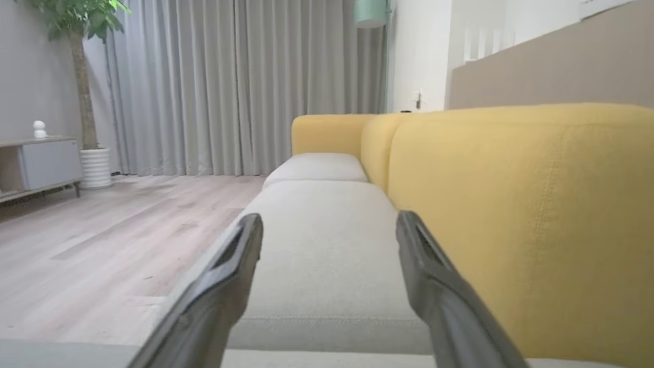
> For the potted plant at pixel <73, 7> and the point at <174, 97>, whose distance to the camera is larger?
The point at <174, 97>
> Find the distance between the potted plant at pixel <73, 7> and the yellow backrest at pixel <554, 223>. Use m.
3.61 m
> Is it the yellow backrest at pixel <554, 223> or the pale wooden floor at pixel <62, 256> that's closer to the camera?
The yellow backrest
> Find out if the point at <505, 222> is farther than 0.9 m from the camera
No
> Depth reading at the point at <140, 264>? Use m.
1.48 m
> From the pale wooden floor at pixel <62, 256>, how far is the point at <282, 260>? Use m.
1.49 m
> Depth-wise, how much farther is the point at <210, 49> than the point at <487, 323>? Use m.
3.43 m
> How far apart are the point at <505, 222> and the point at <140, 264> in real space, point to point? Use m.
1.51 m
